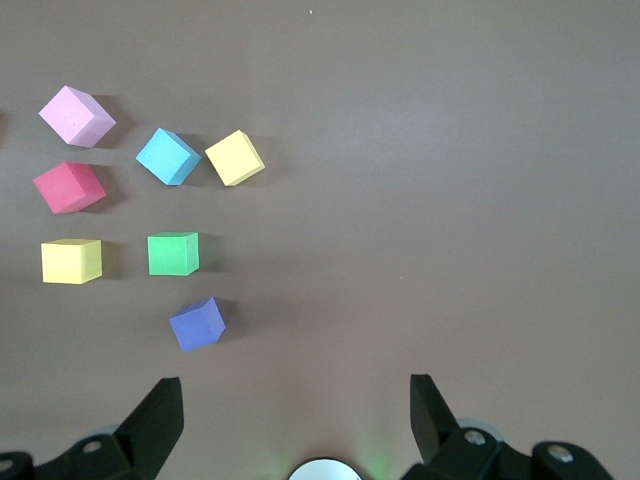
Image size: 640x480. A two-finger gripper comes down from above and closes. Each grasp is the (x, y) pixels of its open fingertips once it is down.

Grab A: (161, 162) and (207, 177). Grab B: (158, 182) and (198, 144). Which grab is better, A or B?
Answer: B

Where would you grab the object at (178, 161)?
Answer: [[149, 174], [186, 134]]

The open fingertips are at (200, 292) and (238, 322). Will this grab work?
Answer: No

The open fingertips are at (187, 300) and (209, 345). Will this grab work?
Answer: Yes

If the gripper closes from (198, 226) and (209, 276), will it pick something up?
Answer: No

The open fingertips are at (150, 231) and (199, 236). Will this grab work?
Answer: Yes

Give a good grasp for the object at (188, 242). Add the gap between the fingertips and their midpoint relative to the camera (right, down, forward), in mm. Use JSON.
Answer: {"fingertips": [[168, 276], [172, 228]], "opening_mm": 79, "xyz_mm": [-246, 18, 627]}

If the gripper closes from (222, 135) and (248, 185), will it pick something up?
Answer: Yes

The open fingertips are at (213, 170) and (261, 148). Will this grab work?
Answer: Yes

